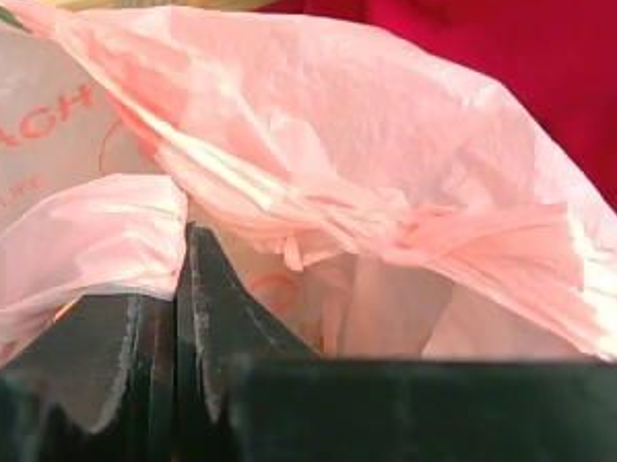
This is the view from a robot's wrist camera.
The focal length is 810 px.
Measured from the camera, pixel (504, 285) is 23.0 centimeters away.
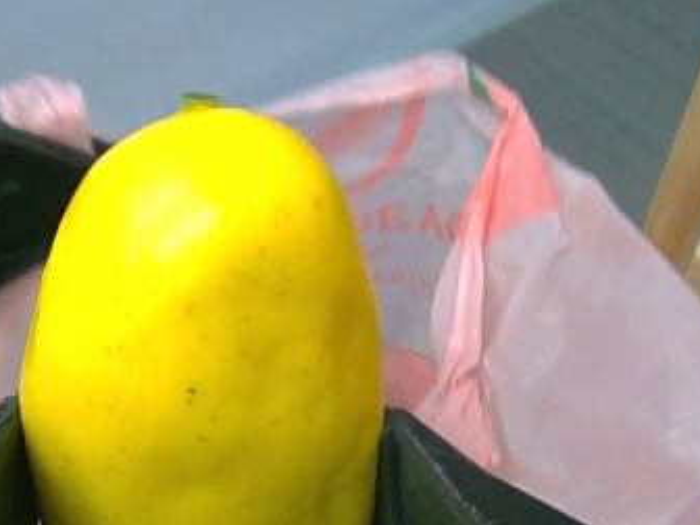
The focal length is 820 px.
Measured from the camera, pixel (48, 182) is 19.8 centimeters away.
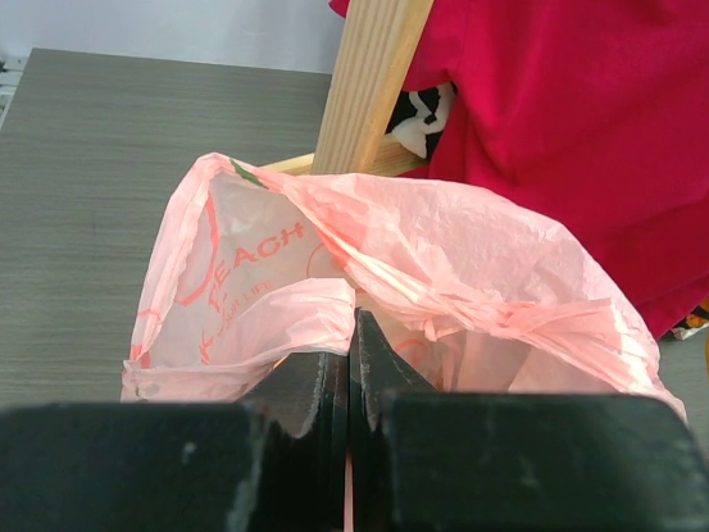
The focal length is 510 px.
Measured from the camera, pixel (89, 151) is 53.9 centimeters away.
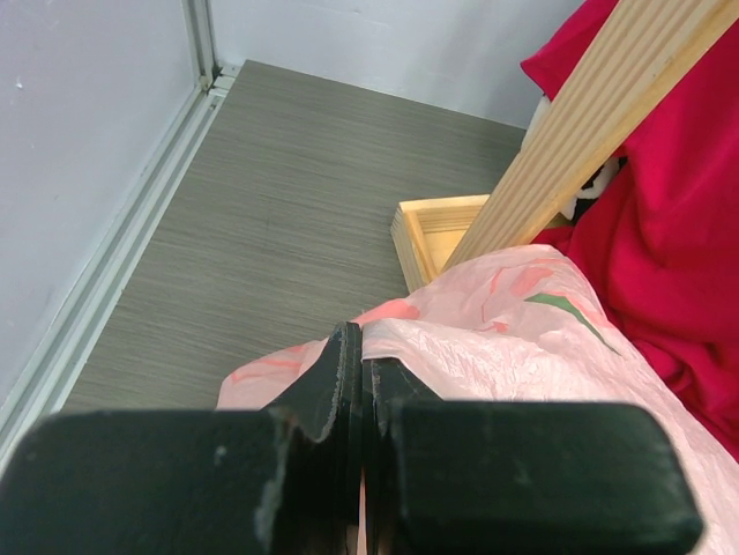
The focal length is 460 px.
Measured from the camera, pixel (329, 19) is 59.0 centimeters away.
